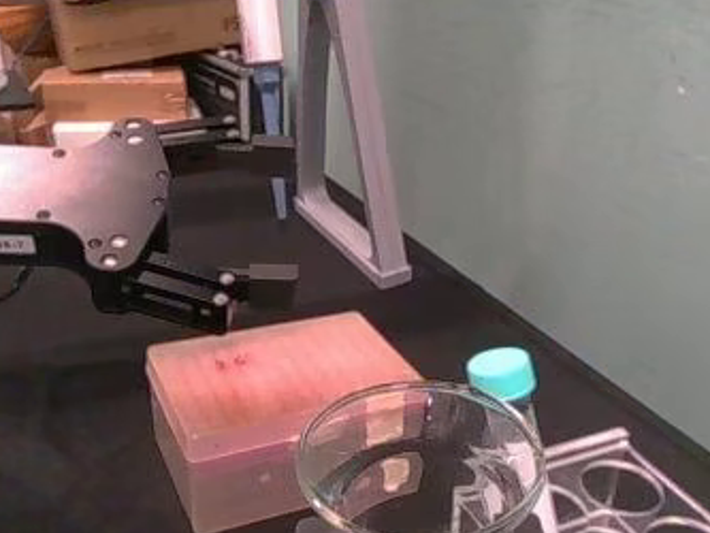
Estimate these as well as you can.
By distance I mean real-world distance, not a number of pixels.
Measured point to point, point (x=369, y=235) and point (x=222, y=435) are 31.7 centimetres apart.
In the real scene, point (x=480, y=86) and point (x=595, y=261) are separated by 32.2 centimetres, point to point.
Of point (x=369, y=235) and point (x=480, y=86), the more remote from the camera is point (x=480, y=86).
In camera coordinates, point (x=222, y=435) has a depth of 36.0 centimetres.
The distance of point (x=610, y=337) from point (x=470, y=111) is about 40.1 centimetres.
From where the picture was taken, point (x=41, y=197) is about 31.7 centimetres away.
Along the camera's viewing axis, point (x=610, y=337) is 103.9 centimetres out.
